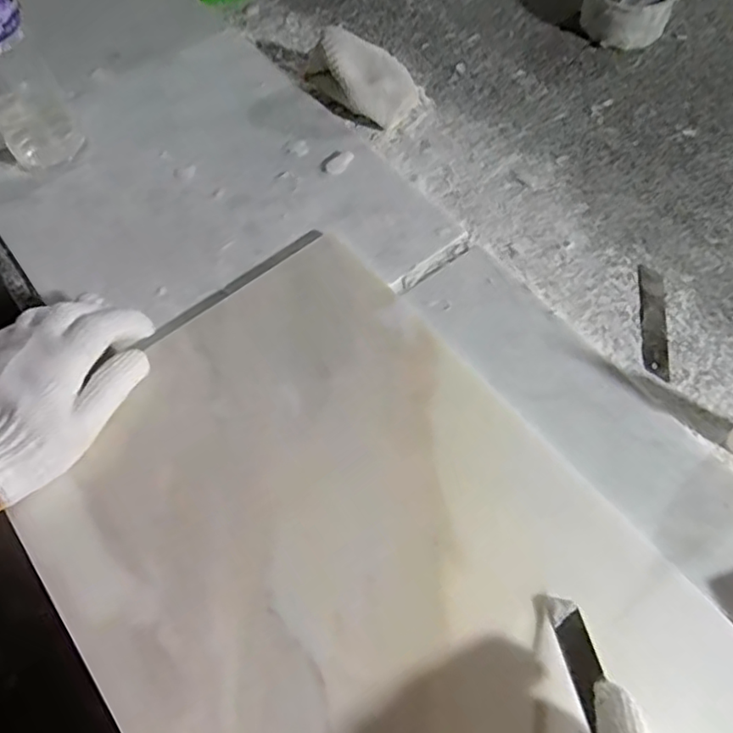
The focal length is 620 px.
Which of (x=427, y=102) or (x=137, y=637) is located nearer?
(x=137, y=637)

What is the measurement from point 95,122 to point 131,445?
334mm

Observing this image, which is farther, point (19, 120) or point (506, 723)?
point (19, 120)

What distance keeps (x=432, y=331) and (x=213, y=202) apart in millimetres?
224

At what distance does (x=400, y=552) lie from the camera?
0.388 metres

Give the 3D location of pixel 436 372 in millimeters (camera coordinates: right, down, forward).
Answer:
(49, 4, 438)

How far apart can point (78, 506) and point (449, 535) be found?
24.0cm

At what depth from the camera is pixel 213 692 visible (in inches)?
14.03

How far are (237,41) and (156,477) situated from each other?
456 mm

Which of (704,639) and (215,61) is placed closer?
(704,639)

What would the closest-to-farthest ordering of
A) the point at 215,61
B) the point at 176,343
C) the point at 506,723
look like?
the point at 506,723 < the point at 176,343 < the point at 215,61

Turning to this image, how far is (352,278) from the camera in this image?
1.578 ft

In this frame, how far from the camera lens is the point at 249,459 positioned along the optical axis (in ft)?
1.371

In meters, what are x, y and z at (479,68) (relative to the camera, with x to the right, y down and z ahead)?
(0.111, -0.293, 0.614)

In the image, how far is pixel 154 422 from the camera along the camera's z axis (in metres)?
0.438

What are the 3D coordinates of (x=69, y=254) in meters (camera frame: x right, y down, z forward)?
(-0.248, -0.093, 0.521)

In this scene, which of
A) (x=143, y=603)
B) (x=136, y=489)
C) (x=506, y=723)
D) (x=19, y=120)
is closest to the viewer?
(x=506, y=723)

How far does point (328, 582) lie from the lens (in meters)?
0.382

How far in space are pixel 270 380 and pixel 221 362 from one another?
0.134ft

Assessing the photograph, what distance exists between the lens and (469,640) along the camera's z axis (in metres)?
0.361

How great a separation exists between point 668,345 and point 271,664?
35.3 centimetres

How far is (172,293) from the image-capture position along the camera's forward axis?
49.5cm

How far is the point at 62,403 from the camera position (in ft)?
1.301
